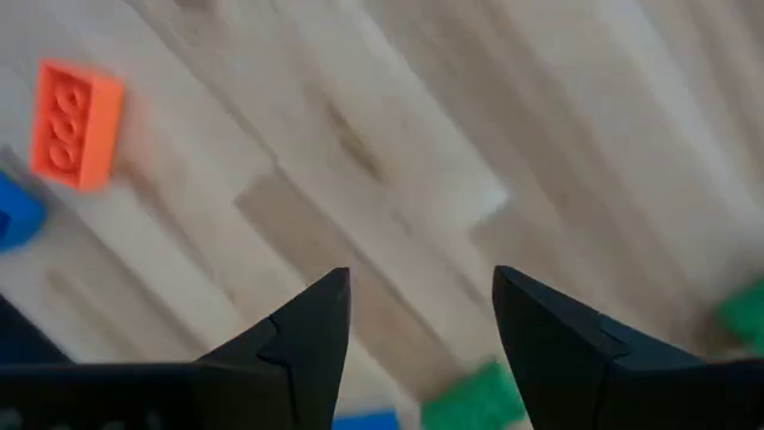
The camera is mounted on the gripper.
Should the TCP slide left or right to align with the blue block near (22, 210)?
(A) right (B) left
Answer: B
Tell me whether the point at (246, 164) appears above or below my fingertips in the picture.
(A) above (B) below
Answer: A
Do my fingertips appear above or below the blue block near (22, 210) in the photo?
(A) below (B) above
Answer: A
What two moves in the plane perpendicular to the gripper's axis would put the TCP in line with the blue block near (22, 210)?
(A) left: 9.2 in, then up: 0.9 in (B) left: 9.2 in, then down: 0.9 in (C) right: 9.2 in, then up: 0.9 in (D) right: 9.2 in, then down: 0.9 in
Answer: B
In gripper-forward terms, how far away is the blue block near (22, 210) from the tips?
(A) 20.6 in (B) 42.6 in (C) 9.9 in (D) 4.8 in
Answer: D
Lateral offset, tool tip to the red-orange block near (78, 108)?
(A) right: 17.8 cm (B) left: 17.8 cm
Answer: B
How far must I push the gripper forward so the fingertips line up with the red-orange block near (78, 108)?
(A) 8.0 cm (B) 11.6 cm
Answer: B
